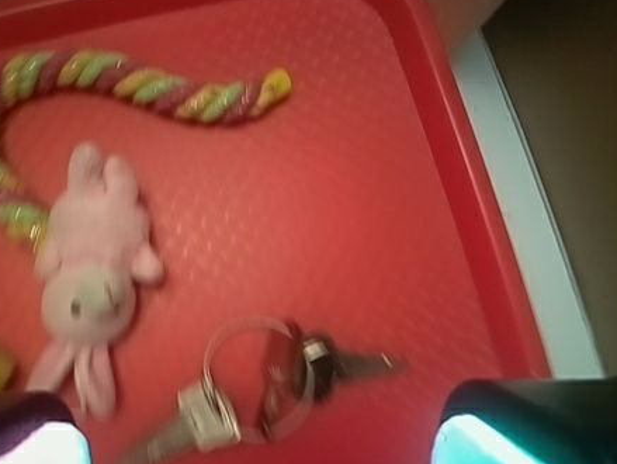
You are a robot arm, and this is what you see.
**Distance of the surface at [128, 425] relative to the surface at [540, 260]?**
10.9 inches

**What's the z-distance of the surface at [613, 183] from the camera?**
10.9 inches

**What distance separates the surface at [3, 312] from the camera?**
8.8 inches

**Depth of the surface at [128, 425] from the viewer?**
8.9 inches

